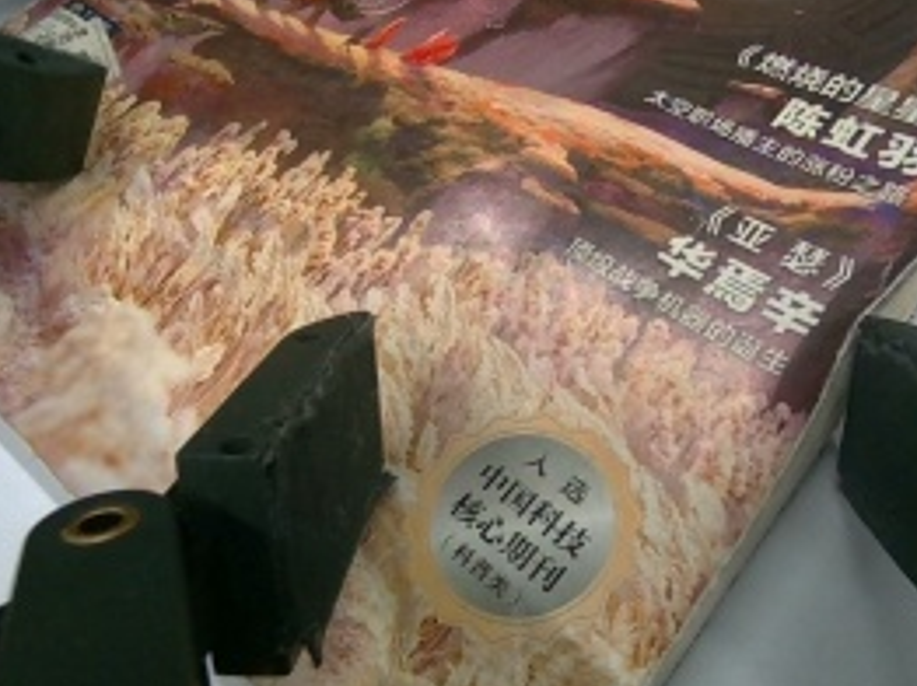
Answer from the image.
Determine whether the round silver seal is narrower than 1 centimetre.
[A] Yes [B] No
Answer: B
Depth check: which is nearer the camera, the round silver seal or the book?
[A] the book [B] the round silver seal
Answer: B
